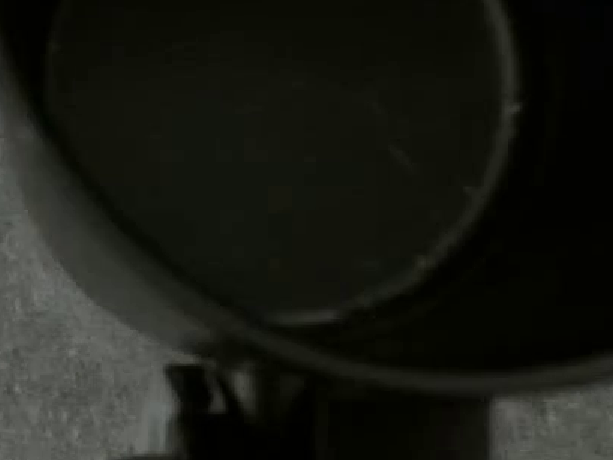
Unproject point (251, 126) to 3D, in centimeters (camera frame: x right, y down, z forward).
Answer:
(-0.9, -1.7, 18.5)

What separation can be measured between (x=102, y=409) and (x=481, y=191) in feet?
0.453

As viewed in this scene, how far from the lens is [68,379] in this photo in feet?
0.942

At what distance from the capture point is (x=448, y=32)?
0.190 metres

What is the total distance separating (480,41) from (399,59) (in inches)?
0.51

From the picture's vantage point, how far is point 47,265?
0.934 feet

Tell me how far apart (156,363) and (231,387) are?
0.458 ft

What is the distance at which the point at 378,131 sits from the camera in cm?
18.8

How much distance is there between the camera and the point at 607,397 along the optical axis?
0.292 meters

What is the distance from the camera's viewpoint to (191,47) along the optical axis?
0.601 feet

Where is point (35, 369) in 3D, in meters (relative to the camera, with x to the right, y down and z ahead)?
(-0.072, 0.037, 0.286)

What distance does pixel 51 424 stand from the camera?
11.31 inches

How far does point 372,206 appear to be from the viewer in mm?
187

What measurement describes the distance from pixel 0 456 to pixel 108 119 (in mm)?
144

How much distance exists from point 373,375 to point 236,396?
0.133ft

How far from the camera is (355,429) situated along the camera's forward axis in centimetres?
12.7

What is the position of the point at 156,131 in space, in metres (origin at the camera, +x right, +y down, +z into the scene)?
(-0.025, -0.016, 0.181)
